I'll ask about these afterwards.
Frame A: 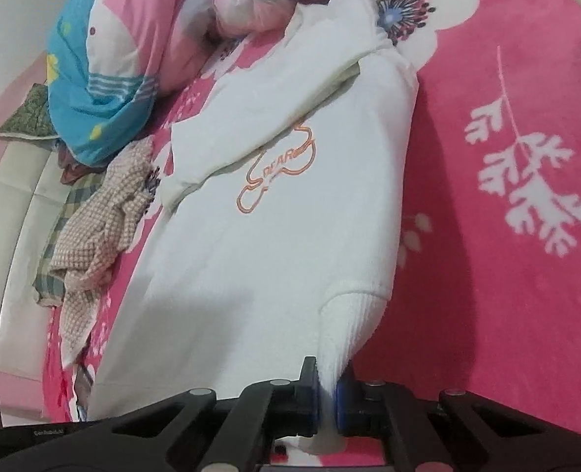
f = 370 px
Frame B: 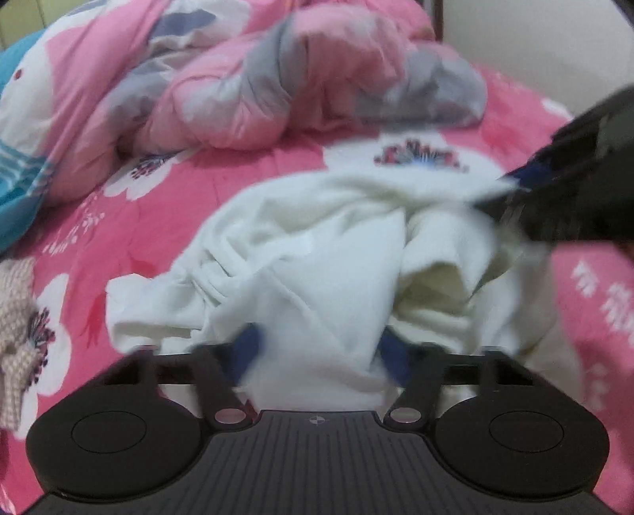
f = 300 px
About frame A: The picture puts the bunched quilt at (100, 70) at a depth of 74.5 centimetres.
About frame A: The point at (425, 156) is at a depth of 28.8 centimetres.
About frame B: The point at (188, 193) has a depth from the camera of 37.2 centimetres.
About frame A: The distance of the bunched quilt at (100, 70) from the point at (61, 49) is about 24.0 centimetres.
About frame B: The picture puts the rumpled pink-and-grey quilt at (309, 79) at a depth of 33.8 centimetres.
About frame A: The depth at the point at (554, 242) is 18.9 centimetres.
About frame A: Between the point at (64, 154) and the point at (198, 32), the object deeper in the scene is the point at (64, 154).
